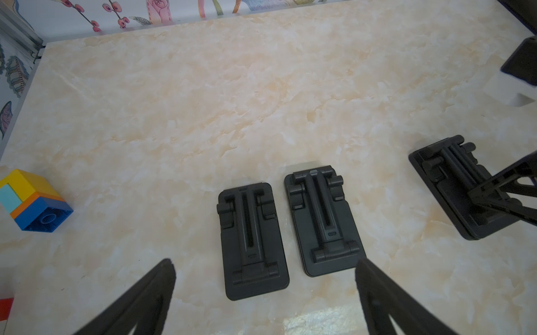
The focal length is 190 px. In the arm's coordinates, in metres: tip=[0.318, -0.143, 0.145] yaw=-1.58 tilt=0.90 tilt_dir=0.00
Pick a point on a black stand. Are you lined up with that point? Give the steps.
Black stand: at (476, 203)
Where the gripper would land, going straight down: (267, 262)
Error right in the image ≈ 0.233 m
Error up in the image ≈ 0.055 m
Image right, in the arm's axes = (cos(yaw), sin(yaw)) = (cos(-1.58), sin(-1.58)) = (-0.009, -1.000)
Image up, in the arm's axes = (-sin(yaw), cos(yaw)) = (1.000, -0.009)
Move = error right × image right + error up × image up = 0.233 × (-0.009, -1.000) + 0.055 × (1.000, -0.009) = (0.053, -0.233) m
New position = tip + move = (0.318, -0.143) + (0.053, -0.233) = (0.371, -0.376) m
Distance to move = √(0.053² + (-0.233)²) = 0.239 m
Lined up (within 0.02 m)? 0.239 ≥ 0.02, so no
